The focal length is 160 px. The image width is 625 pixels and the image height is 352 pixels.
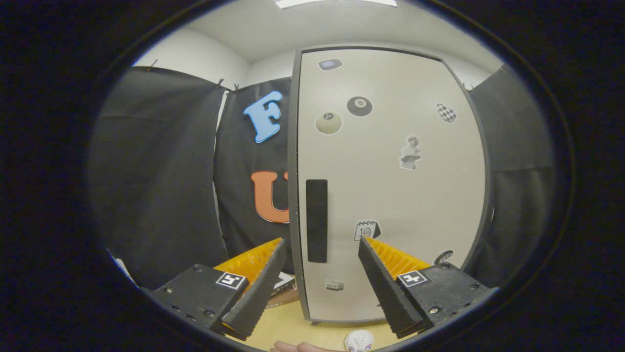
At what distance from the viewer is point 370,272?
0.101 metres

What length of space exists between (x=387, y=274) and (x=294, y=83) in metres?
0.346

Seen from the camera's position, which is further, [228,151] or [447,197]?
[228,151]

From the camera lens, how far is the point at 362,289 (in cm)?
25.1

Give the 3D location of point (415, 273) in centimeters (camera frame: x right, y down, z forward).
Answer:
(5.7, 6.1, 6.5)

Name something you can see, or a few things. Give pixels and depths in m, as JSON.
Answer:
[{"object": "tall pale-grey shoe cabinet door", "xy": [390, 186], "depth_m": 0.222}]

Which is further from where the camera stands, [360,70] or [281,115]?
[281,115]

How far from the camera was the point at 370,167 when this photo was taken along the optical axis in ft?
0.749

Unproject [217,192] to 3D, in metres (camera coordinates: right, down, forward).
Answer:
(-0.704, 0.080, 0.969)

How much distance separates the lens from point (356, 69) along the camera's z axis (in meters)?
0.223

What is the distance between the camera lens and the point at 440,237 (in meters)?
0.204

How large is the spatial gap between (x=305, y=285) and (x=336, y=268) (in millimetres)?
99

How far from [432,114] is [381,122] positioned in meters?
0.104

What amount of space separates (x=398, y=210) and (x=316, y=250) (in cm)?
15.6

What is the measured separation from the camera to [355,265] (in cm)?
24.5

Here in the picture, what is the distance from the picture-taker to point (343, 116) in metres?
0.234

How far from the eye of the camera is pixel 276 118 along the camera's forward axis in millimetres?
829

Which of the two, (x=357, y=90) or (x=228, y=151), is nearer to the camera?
(x=357, y=90)
